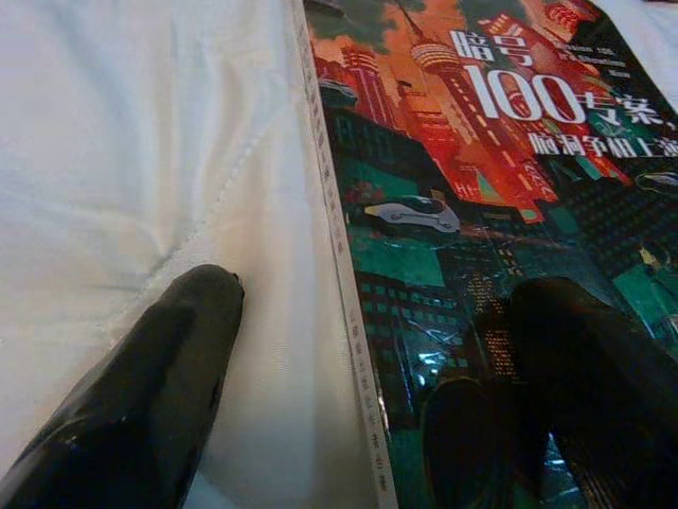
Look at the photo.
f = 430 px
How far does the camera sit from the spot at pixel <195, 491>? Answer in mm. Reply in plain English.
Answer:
Roughly 79 millimeters from the viewpoint.
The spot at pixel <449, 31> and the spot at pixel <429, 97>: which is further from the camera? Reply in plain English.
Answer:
The spot at pixel <449, 31>.
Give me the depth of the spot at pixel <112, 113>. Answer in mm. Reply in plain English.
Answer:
Somewhere near 114 millimeters.
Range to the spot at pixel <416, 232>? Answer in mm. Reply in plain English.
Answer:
Estimated at 107 millimeters.
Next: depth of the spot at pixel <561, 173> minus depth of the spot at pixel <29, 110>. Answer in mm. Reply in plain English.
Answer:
The spot at pixel <561, 173> is 21 millimeters farther back.
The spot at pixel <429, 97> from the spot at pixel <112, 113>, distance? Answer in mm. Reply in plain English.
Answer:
Somewhere around 93 millimeters.
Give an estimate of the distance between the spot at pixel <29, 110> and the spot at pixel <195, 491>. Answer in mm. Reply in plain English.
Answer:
About 103 millimeters apart.
